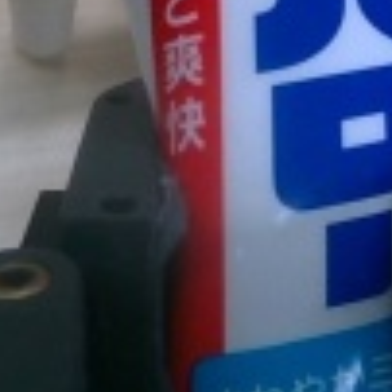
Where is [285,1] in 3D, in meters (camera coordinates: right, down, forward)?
(0.009, -0.019, 0.079)

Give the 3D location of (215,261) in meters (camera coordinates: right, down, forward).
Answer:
(0.002, 0.006, 0.084)

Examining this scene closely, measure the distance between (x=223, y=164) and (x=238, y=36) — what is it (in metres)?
0.01

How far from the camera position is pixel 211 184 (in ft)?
0.27

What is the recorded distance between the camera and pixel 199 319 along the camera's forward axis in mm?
85

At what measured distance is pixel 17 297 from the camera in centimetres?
7.1

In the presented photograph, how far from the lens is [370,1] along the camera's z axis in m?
0.08

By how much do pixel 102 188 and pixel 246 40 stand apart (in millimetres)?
20

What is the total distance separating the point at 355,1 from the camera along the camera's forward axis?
80mm

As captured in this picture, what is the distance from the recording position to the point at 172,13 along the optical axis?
0.264 ft

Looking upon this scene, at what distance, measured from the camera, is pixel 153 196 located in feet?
0.26

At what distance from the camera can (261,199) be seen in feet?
0.27

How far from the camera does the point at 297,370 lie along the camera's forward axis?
0.284ft

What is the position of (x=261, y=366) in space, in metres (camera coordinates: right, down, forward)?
(0.007, 0.017, 0.086)
